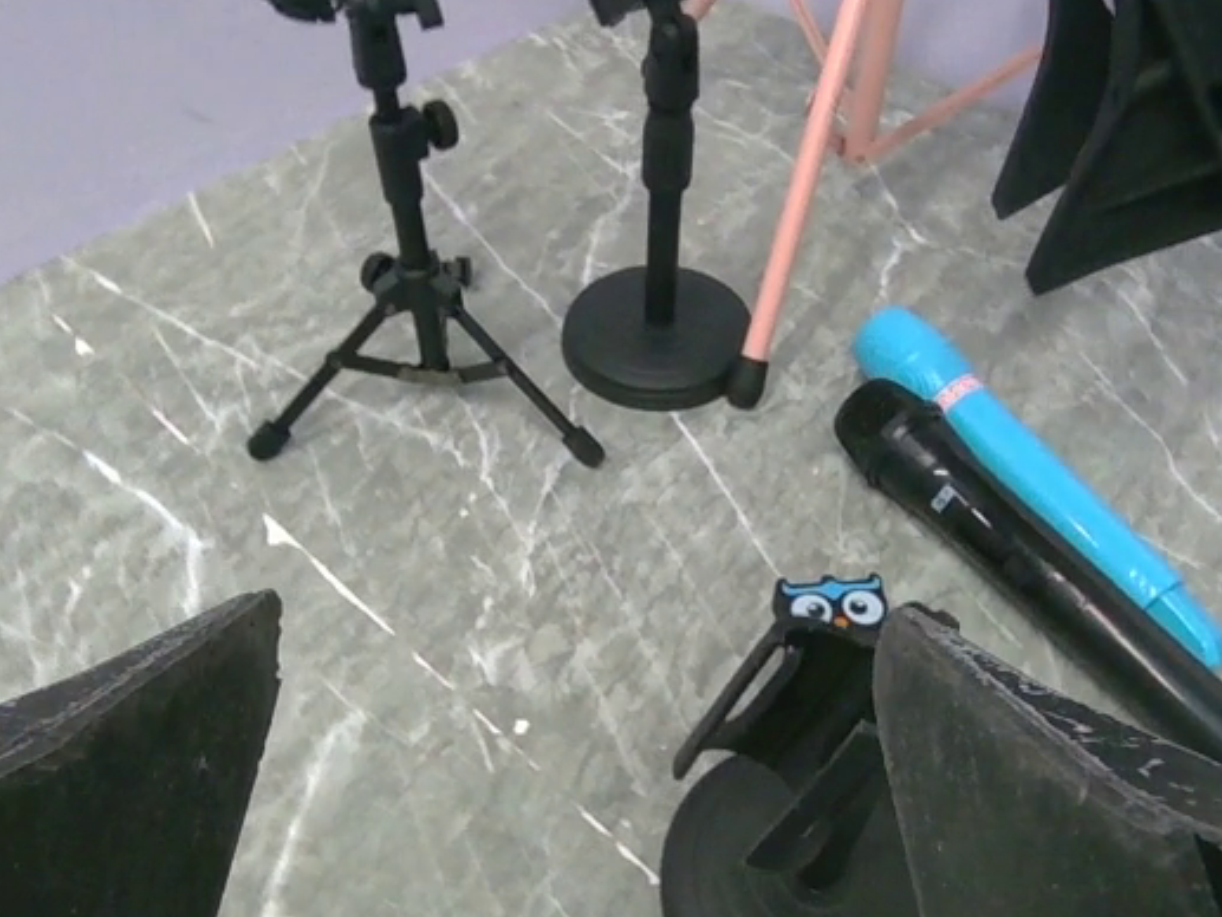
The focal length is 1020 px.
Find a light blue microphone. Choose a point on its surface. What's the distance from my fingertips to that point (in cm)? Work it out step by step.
Where the fingertips would meet: at (574, 620), depth ≈ 14.9 cm
Light blue microphone: at (908, 358), depth ≈ 52.2 cm
Forward = object depth - fingertip depth = 52.2 - 14.9 = 37.3 cm
Right of the fingertips ≈ 15.6 cm
Down from the fingertips ≈ -9.0 cm
Total distance = √(forward² + right² + down²) = √(37.3² + 15.6² + (-9.0)²) = 41.4 cm
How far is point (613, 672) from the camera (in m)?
0.451
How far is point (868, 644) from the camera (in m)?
0.236
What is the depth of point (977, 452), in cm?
49.8
